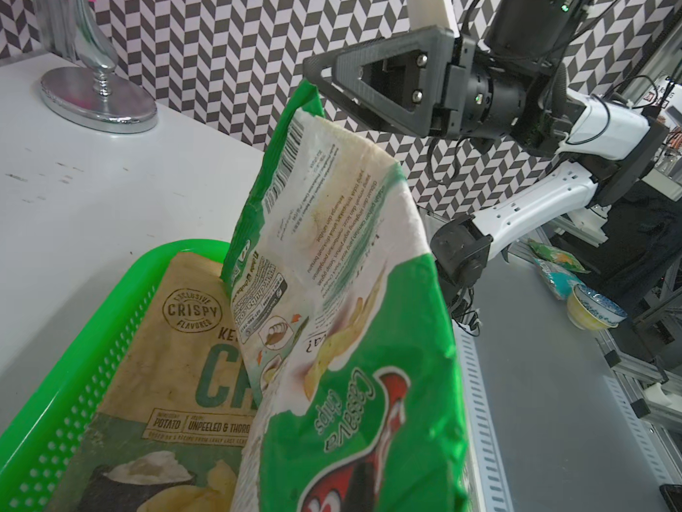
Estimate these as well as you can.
less depth (the spot at pixel <638, 465> vs the spot at pixel <25, 493>): the spot at pixel <25, 493>
Euclidean distance the spot at pixel <93, 329> to the spot at pixel <559, 12>: 42.5 centimeters
camera depth of the spot at pixel <123, 505>: 18.5 centimeters
the spot at pixel <176, 20> depth estimate: 63.2 centimeters
measured depth of the spot at pixel <559, 12>: 26.7 centimeters
